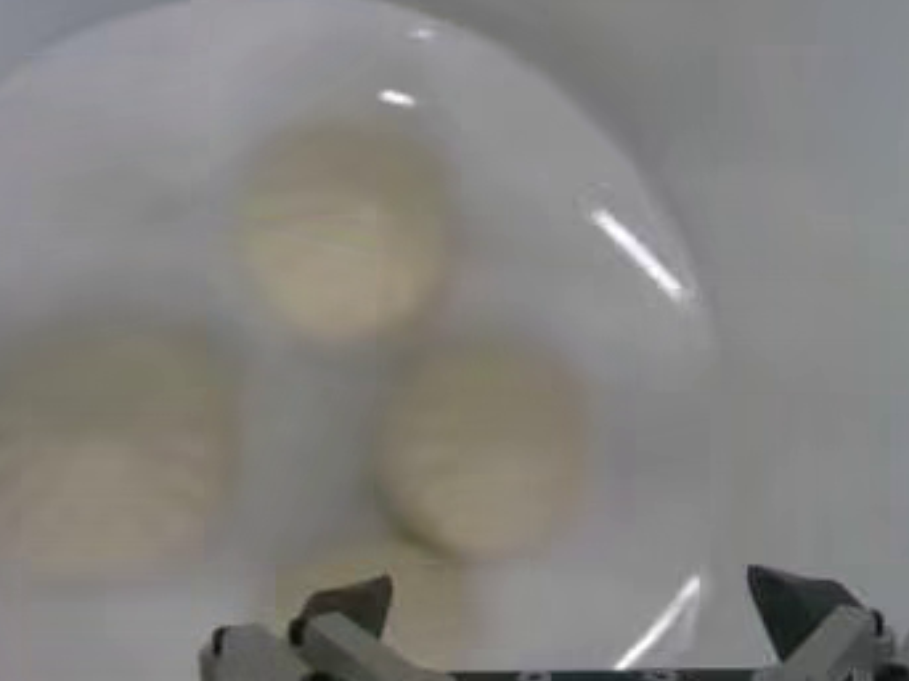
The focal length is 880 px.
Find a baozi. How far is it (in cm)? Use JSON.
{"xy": [481, 446], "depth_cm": 34.0}
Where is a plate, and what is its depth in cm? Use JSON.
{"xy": [1, 205], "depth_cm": 26.4}
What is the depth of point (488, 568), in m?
0.34
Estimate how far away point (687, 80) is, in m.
0.41
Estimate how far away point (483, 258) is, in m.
0.35
